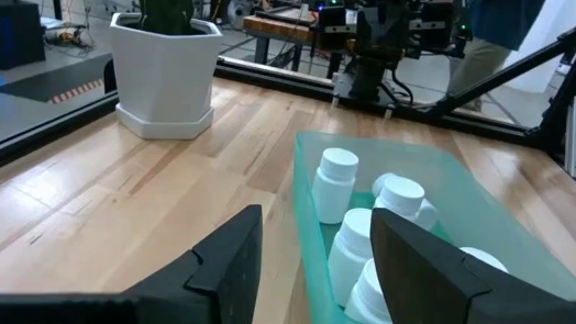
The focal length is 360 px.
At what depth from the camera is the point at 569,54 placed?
0.644 meters

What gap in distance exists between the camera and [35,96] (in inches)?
101.99

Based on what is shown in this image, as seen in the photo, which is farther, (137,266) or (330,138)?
(330,138)

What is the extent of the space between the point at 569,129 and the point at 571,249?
0.324m

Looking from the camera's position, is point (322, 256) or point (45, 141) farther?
point (45, 141)

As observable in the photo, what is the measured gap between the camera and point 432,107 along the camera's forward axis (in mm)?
712

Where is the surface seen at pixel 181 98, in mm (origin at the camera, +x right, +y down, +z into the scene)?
(-136, -82, 458)

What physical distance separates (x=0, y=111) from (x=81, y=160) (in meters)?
2.507

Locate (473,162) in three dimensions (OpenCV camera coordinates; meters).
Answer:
(0.304, 0.000, 0.580)

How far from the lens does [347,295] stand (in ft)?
0.878

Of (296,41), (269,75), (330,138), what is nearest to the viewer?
(330,138)

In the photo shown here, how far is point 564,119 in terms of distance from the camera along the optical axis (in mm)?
650

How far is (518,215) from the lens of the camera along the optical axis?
0.449 meters

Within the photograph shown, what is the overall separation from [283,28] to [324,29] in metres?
1.281

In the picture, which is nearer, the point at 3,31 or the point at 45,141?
the point at 45,141

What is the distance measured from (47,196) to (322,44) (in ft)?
1.368

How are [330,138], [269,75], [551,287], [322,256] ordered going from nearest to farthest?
[322,256] < [551,287] < [330,138] < [269,75]

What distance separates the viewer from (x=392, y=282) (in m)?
0.090

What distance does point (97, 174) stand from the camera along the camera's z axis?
0.386 metres

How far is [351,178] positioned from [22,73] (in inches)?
138.18

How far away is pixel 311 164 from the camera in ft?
1.351

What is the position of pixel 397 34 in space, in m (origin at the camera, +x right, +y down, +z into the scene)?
(0.154, -0.179, 0.500)

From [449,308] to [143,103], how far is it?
0.453m
